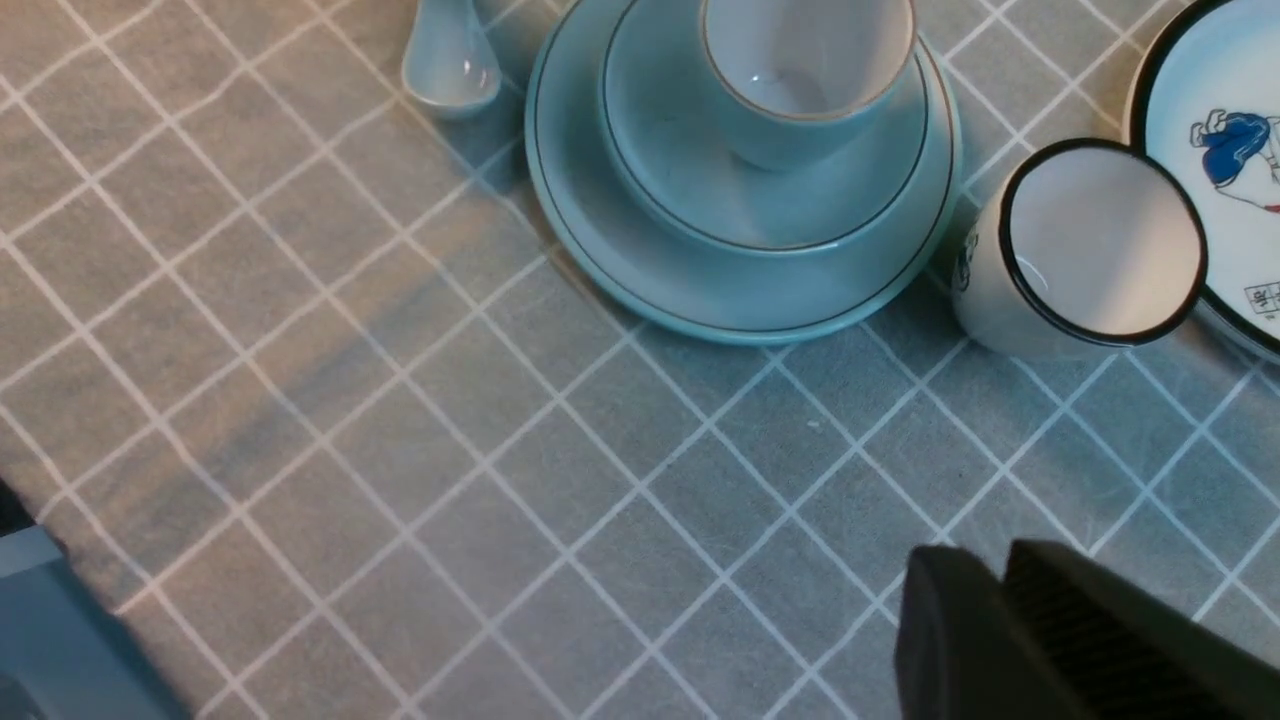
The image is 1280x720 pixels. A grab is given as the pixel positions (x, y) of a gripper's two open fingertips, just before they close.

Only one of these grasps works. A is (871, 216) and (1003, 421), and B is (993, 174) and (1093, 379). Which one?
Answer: B

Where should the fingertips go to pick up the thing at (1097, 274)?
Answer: [[976, 184], [1103, 374]]

